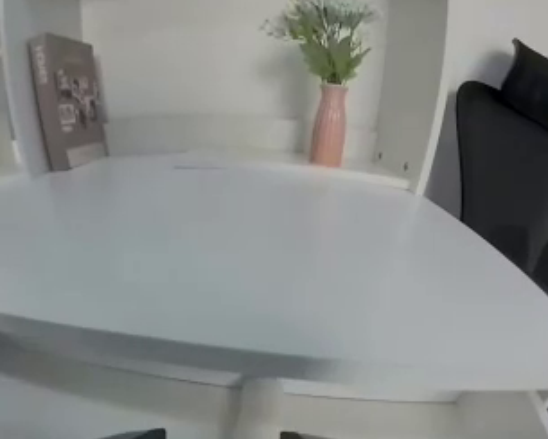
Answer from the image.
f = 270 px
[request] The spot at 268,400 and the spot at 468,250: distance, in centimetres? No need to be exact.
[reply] Best guess: 25 centimetres.
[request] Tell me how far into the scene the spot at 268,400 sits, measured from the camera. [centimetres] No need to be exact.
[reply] Close to 18 centimetres.
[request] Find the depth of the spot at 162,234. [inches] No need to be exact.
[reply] Around 8 inches.
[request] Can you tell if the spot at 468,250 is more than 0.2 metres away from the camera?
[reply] Yes.
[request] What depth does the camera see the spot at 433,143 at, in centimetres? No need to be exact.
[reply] Depth: 43 centimetres.
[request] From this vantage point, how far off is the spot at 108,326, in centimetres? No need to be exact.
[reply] Estimated at 11 centimetres.
